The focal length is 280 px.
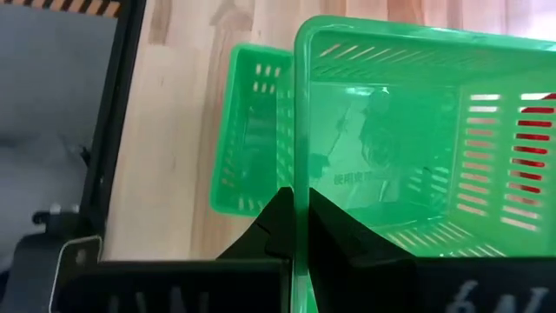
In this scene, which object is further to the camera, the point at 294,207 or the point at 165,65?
the point at 165,65

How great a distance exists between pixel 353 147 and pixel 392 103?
0.040 meters

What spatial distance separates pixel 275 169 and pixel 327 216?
157 mm

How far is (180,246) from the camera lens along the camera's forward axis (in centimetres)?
21.9

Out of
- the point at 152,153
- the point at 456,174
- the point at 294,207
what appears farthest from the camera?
the point at 152,153

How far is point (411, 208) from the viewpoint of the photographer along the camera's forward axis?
0.197 m

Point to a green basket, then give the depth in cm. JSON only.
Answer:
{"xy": [392, 130], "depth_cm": 18.9}

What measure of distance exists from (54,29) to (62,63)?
3.1cm

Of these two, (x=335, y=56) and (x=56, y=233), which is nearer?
(x=335, y=56)

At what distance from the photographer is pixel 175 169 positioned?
228 mm

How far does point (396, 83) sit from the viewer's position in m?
0.183

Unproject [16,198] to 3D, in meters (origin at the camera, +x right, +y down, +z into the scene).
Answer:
(-0.189, 0.030, 0.206)

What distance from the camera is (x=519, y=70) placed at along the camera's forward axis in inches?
6.18

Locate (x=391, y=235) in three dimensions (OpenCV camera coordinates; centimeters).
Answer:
(7.6, 5.1, 18.5)

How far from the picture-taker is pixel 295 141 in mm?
86

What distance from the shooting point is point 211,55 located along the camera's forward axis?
247 mm

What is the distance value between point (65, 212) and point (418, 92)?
9.71 inches

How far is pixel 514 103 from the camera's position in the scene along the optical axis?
172mm
